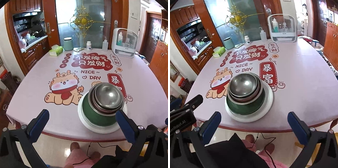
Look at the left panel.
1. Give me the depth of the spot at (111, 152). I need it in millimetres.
Roughly 678 mm.
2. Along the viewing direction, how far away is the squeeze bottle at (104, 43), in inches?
Roughly 29.6 in.
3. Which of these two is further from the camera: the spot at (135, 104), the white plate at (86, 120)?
The spot at (135, 104).
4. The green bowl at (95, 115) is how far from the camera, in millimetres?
Roughly 271 mm.
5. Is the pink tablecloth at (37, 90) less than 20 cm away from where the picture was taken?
No.
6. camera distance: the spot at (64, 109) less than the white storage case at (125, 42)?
Yes.
